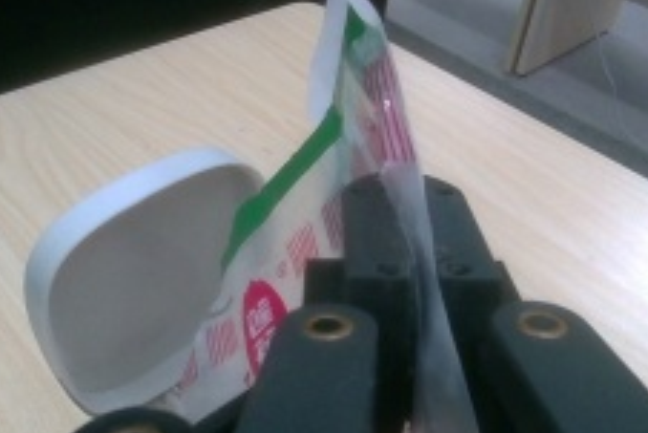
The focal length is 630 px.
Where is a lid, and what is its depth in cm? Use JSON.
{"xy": [124, 259], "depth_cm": 16.3}
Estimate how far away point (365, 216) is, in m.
0.10
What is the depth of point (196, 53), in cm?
55.9
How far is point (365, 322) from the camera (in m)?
0.07
